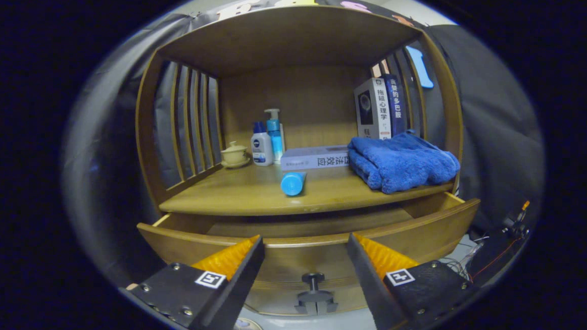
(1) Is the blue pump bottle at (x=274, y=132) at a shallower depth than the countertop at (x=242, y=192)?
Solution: no
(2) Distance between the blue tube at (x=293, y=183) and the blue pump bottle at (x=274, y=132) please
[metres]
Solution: 0.271m
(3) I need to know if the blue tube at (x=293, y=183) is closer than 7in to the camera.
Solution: no
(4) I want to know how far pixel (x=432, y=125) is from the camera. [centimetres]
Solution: 56.6cm
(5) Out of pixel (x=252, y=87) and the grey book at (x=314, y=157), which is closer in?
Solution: the grey book at (x=314, y=157)
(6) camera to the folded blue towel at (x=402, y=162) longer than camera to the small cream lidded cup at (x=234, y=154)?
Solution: no
